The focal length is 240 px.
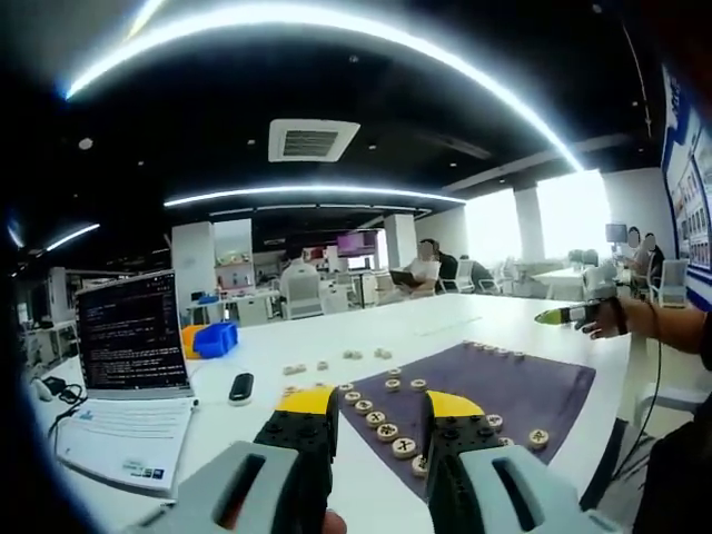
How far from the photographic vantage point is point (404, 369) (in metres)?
0.473

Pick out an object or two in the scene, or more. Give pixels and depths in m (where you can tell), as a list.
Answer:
- open laptop [134,334]
- purple chessboard mat [512,384]: 0.334 m
- black mouse [239,386]: 0.384 m
- white table [445,323]: 0.814 m
- blue bin [217,337]: 0.613 m

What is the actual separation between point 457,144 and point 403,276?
2273 millimetres

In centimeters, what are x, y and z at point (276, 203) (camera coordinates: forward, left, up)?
(469.2, 214.7, 186.4)

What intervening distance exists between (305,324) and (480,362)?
0.770 metres

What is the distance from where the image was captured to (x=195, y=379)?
421mm

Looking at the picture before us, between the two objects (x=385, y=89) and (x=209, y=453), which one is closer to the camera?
(x=209, y=453)

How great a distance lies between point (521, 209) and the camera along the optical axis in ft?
13.937

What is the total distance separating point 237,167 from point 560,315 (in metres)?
3.603

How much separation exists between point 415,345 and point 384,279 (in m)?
5.343

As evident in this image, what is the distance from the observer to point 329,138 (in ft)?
7.289

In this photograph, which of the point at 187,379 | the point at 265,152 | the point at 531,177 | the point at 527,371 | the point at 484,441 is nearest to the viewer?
the point at 484,441

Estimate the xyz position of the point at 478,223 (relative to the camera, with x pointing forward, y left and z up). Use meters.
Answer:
(5.317, -2.656, 1.593)

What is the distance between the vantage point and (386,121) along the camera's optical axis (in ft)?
7.580

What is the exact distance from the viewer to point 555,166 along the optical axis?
311.4 centimetres

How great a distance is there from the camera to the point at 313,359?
0.574 metres

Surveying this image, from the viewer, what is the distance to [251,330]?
0.925 metres

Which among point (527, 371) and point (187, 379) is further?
point (527, 371)
